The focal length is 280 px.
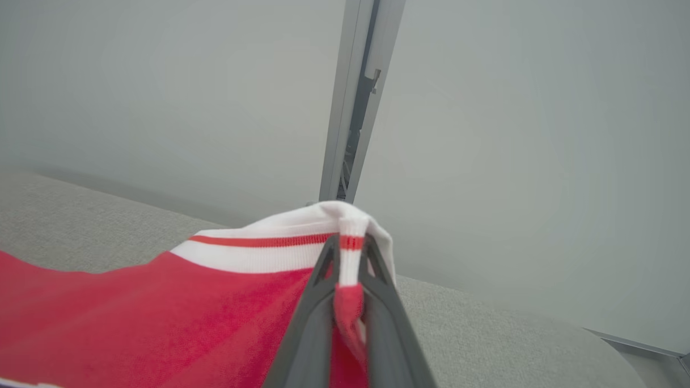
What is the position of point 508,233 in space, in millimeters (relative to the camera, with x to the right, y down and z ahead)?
(307, 75, 518)

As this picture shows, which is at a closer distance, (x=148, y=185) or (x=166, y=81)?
(x=166, y=81)

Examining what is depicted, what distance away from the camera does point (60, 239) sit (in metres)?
0.24

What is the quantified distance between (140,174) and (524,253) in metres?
0.77

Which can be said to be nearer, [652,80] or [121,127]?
[652,80]

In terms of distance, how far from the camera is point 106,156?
54.7 cm

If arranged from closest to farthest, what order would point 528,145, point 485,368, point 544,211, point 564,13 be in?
point 485,368 → point 564,13 → point 528,145 → point 544,211

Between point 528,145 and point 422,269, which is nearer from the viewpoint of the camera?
point 528,145

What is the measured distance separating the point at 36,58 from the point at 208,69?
0.35m

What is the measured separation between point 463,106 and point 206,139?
44.1 centimetres

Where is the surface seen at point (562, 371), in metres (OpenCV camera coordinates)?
(0.186, 0.151, 0.220)

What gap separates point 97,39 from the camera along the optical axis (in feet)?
1.53

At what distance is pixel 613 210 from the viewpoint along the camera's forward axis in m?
0.45

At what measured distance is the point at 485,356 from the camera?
0.22 meters

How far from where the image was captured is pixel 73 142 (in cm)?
54.7

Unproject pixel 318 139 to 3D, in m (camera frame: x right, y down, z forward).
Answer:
(-0.045, -0.090, 0.477)

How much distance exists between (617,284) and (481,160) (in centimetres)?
40.1

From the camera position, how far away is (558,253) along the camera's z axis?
0.52 meters

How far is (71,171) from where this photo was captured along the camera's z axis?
0.55 metres

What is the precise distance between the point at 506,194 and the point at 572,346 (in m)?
0.28

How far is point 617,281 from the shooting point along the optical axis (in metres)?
0.52

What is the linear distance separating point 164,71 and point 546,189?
2.189 ft

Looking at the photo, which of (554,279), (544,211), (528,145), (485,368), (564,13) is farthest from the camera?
(554,279)
